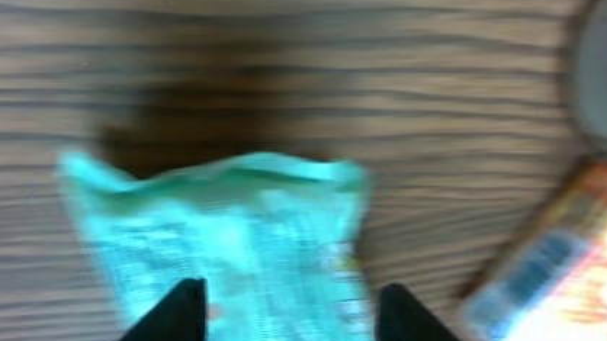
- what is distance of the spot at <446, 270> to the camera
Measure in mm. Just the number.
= 168
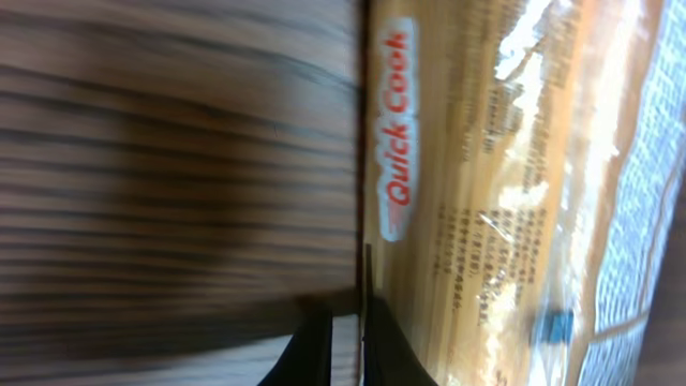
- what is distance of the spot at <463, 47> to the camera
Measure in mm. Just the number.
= 78
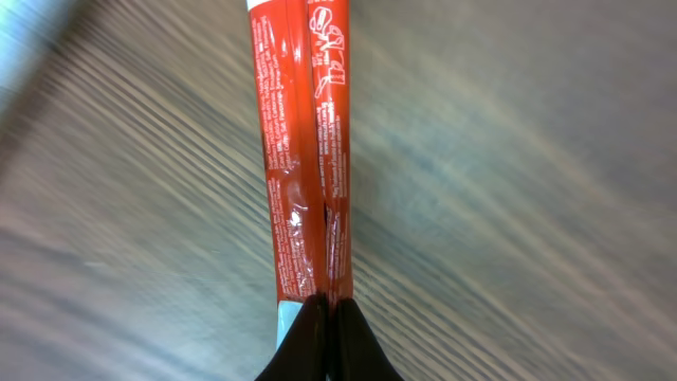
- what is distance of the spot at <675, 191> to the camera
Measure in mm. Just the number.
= 142
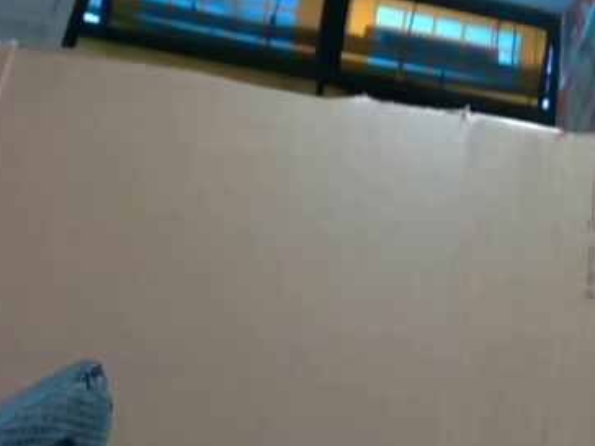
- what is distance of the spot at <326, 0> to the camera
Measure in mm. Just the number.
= 2333
